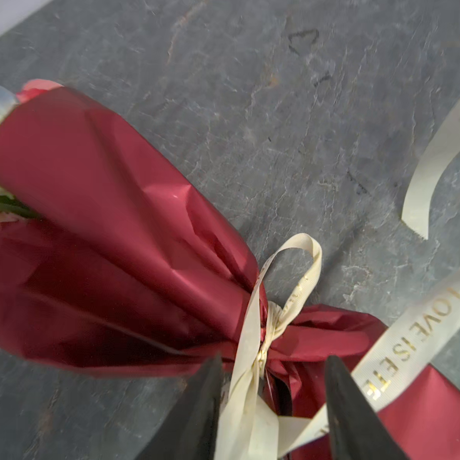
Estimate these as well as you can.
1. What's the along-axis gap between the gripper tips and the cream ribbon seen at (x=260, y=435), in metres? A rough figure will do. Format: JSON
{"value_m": 0.03}
